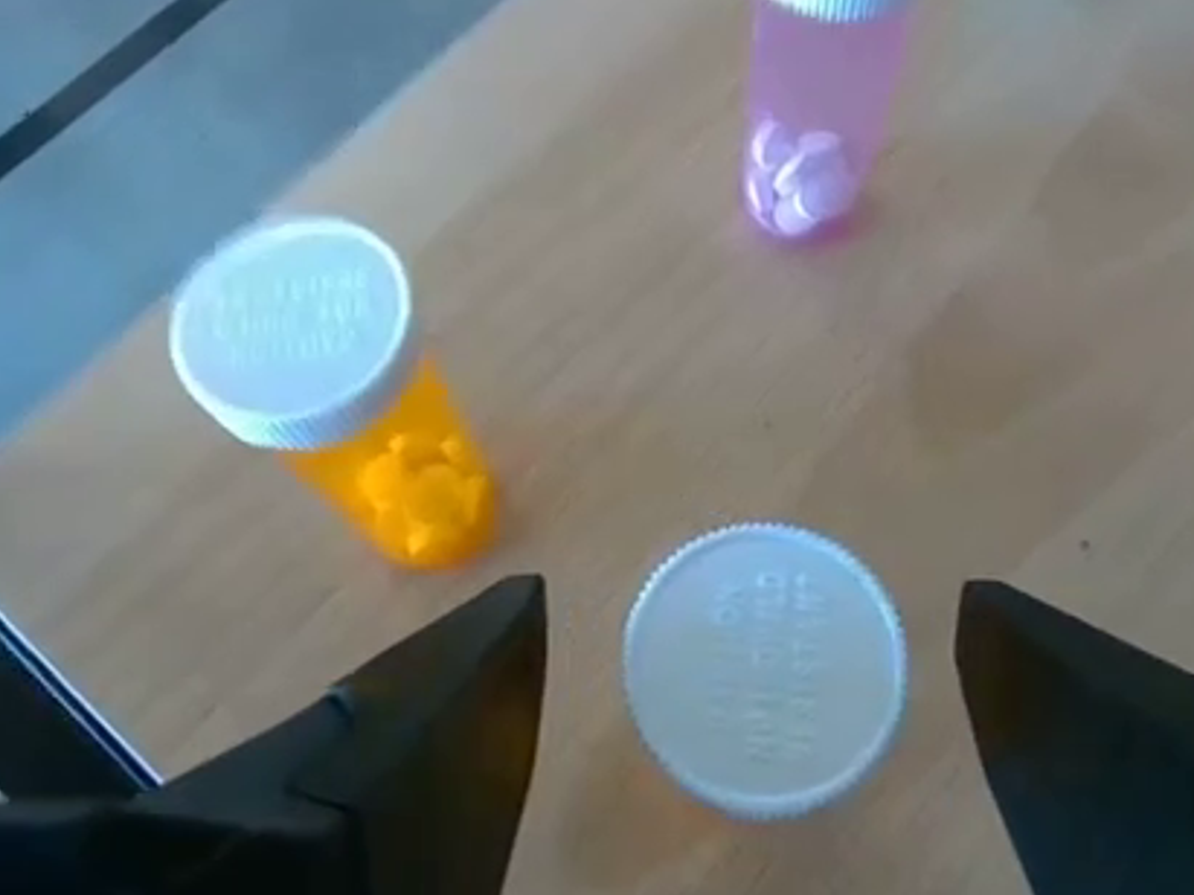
A point one quarter of the way from the white-capped bottle seen at (762, 666) toward the orange bottle seen at (350, 411) lies on which side of the white-capped bottle seen at (762, 666), right or left?

Left.

Seen from in front of a backlit sign showing this photo, does the white-capped bottle seen at (762, 666) appear to the left or right of the orange bottle seen at (350, 411)?

Right.

If the picture were mirrored top-to-bottom, would the orange bottle seen at (350, 411) then sit nearer the bottom edge than the white-capped bottle seen at (762, 666)?

Yes.

